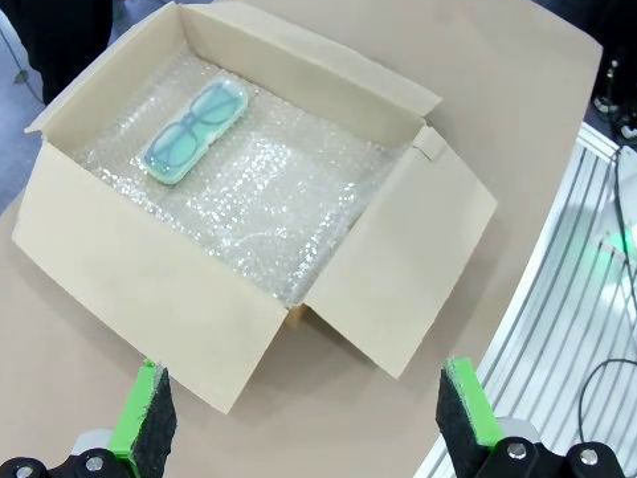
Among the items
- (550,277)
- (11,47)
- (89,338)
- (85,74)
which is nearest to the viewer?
(89,338)

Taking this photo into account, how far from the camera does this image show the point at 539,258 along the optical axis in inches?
28.65

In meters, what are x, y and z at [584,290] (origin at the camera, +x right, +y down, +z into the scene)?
(0.443, 0.084, 0.712)

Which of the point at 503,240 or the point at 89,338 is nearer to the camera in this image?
the point at 89,338

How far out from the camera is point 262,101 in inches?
24.23

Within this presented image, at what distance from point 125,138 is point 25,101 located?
1598mm

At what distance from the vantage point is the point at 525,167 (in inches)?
24.15

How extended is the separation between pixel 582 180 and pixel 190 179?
687 millimetres

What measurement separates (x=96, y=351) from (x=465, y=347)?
1.357 ft

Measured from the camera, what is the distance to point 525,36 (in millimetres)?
721

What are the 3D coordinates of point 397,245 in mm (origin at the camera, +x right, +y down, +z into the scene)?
(78, 6, 467)

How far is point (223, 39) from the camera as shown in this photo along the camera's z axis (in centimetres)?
58.2

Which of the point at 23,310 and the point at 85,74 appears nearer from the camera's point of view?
the point at 23,310

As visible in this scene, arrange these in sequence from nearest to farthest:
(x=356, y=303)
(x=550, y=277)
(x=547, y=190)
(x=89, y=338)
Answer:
(x=356, y=303), (x=89, y=338), (x=547, y=190), (x=550, y=277)

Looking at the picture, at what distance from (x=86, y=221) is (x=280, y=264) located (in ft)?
0.71

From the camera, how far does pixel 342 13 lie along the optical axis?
705mm

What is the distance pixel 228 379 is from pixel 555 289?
1.789ft

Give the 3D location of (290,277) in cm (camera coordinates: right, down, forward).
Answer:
(-3.0, 4.2, 52.2)

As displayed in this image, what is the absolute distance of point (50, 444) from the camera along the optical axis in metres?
0.44

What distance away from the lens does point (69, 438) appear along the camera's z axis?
443 mm

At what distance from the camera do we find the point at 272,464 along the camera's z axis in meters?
0.46

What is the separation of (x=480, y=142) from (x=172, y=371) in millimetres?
482

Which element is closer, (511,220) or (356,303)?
(356,303)
